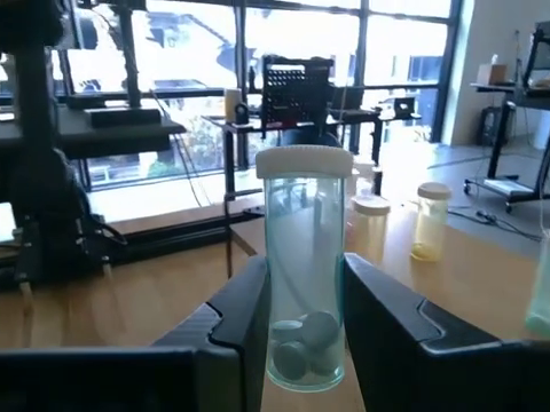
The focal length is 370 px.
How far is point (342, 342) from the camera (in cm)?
10.0
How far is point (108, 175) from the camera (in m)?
3.454
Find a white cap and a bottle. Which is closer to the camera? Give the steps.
White cap: pixel (433, 190), depth ≈ 28.9 cm
Bottle: pixel (308, 169), depth ≈ 9.3 cm
Comparison: 9.3 < 28.9
Answer: bottle
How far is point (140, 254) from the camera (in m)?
0.610
